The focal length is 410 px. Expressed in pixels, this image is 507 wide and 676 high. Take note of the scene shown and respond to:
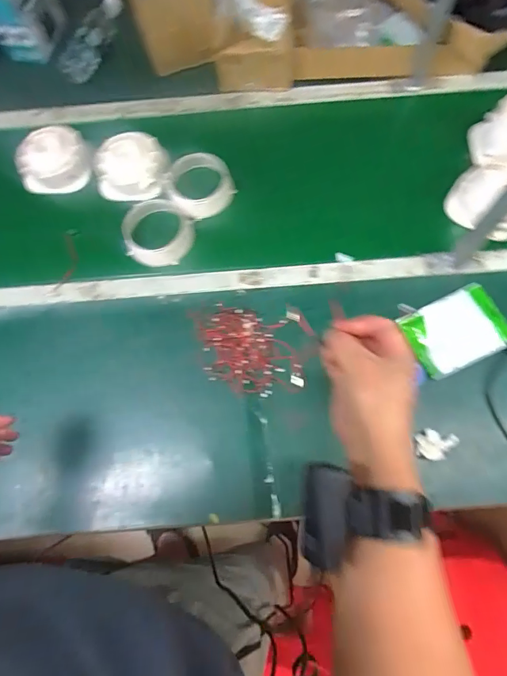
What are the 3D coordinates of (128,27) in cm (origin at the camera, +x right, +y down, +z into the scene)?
(-27.4, -67.8, 86.0)

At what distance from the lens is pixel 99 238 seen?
81.0 cm

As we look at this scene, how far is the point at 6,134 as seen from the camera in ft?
2.852

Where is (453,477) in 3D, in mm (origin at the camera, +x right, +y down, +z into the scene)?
(320, 222, 666)

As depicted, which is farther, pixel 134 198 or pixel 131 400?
pixel 134 198

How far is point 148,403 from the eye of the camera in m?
0.731

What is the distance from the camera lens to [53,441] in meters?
0.721

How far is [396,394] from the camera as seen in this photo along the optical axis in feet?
1.075

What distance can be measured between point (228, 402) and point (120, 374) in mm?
196

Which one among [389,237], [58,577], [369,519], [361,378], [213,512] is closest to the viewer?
[369,519]

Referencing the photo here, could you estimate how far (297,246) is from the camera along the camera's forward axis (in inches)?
37.72

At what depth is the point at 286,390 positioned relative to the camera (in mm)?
718

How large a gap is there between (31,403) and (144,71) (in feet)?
2.600

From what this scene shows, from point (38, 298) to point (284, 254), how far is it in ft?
1.751

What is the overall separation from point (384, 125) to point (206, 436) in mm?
797

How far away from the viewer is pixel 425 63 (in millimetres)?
867

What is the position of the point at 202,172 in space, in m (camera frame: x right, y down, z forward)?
(-0.103, -0.335, 0.810)

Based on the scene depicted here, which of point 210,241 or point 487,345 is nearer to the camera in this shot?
point 487,345

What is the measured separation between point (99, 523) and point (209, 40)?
963mm

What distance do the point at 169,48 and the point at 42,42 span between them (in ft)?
0.946

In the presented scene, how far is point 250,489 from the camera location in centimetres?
68.3

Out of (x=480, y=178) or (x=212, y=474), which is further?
(x=480, y=178)

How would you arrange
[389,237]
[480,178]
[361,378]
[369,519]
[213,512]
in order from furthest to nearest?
[389,237] → [480,178] → [213,512] → [361,378] → [369,519]
